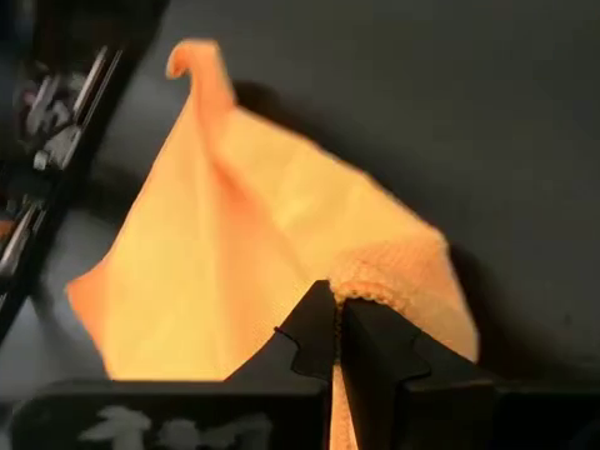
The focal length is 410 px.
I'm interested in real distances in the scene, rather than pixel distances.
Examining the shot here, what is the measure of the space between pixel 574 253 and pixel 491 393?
0.129 m

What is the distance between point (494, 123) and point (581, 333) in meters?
0.089

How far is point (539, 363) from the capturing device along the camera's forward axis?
0.449 ft

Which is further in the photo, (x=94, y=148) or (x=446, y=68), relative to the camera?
(x=94, y=148)

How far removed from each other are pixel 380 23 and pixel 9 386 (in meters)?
0.547

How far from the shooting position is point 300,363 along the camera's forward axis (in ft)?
0.203

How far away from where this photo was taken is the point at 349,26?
0.256 metres

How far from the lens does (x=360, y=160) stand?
0.710 feet

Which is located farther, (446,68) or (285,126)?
(285,126)

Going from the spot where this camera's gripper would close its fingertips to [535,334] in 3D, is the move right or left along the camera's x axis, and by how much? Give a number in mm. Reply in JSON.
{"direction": "right", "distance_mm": 73}

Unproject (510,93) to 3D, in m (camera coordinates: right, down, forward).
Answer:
(0.089, -0.056, 0.173)

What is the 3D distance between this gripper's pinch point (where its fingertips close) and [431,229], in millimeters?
85

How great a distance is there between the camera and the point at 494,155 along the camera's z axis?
0.554 ft

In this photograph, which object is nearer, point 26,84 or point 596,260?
point 596,260

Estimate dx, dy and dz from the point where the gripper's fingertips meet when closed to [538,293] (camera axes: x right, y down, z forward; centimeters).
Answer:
(7.6, 0.5, 3.4)

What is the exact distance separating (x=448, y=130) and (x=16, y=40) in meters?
0.232

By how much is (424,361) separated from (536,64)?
6.26 inches

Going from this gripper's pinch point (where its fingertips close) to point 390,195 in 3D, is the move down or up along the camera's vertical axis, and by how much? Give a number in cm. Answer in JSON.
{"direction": "up", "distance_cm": 3.3}

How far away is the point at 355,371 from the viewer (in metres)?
0.082

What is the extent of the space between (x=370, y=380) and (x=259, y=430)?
4.2cm

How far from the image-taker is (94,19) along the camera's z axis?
0.253 meters

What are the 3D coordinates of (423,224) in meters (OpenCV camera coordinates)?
(0.054, 0.000, 0.179)

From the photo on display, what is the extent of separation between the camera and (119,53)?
0.508 meters

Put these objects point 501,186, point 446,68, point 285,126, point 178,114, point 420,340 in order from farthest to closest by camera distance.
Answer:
point 178,114
point 285,126
point 446,68
point 501,186
point 420,340

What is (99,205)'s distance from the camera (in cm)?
44.7

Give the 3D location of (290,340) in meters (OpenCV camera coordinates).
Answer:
(-0.002, 0.020, 0.070)

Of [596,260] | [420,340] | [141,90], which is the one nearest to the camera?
[420,340]
